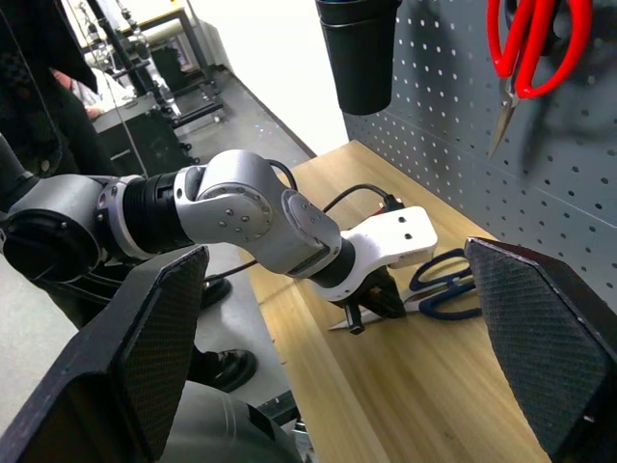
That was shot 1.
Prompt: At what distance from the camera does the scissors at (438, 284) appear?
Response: 16.6 inches

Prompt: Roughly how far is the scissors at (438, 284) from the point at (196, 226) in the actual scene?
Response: 10.9 inches

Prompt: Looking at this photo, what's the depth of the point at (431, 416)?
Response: 12.9 inches

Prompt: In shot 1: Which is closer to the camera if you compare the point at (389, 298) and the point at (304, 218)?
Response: the point at (304, 218)

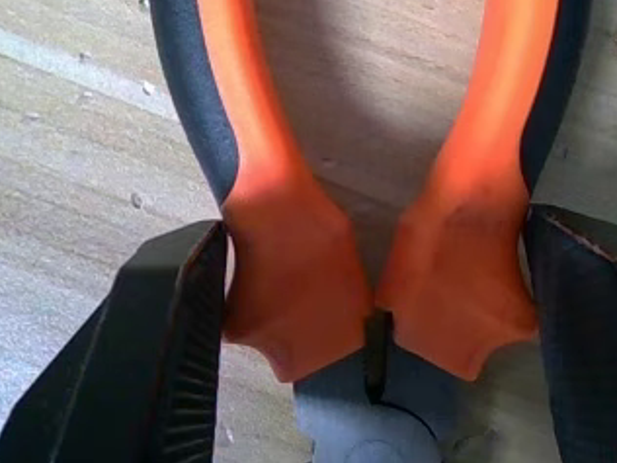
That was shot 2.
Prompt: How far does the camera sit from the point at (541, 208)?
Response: 3.9 inches

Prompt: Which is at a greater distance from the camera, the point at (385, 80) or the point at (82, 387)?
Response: the point at (385, 80)

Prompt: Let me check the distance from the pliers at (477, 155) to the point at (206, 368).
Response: 1.6 inches

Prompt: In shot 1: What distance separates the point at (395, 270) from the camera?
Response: 18.1 inches

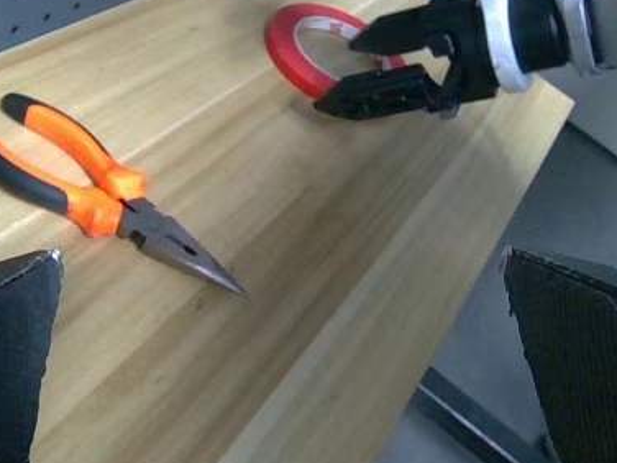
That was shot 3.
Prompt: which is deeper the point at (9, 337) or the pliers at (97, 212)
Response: the pliers at (97, 212)

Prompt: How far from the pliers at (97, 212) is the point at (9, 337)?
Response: 9.1 inches

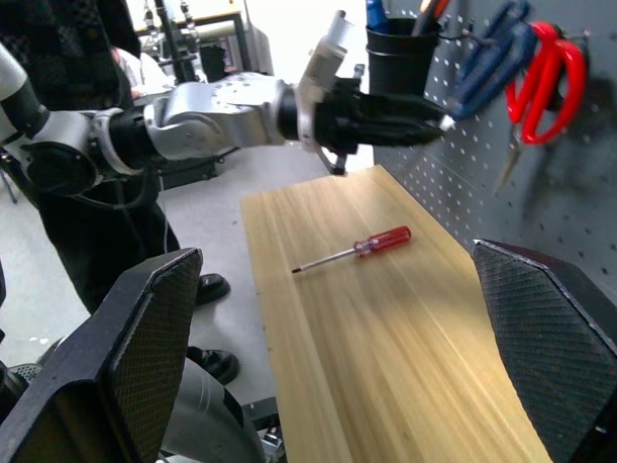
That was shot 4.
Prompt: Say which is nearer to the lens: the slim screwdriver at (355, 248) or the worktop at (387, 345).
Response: the worktop

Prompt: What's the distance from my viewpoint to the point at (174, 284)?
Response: 3.2 inches

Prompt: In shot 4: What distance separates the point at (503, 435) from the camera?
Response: 13.1 inches

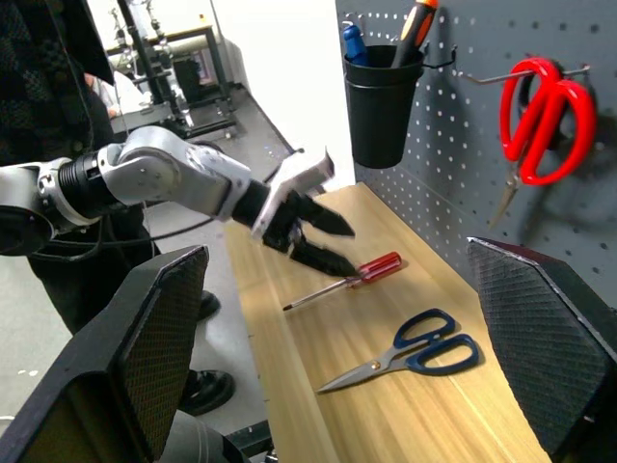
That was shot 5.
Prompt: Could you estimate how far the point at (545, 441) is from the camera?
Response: 2.8 inches

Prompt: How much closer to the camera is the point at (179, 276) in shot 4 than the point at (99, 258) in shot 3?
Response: 8.3 inches

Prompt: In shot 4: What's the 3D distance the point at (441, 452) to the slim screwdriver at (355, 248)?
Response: 11.4 inches

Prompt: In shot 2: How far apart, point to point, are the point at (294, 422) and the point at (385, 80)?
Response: 2.0 inches

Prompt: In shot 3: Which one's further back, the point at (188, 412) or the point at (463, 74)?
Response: the point at (463, 74)

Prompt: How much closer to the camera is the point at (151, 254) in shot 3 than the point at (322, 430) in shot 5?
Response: 2.6 inches

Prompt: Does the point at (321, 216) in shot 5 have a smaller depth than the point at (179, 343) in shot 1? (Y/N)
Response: N

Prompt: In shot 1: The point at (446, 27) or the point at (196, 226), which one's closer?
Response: the point at (196, 226)

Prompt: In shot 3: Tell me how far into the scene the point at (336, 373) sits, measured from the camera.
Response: 12.6 inches

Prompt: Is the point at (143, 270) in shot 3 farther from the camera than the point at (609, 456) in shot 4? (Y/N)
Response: Y

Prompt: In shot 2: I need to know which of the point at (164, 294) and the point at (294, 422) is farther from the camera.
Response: the point at (294, 422)

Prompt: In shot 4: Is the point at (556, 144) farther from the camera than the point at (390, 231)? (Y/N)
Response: N

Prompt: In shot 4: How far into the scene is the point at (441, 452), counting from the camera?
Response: 13.0 inches

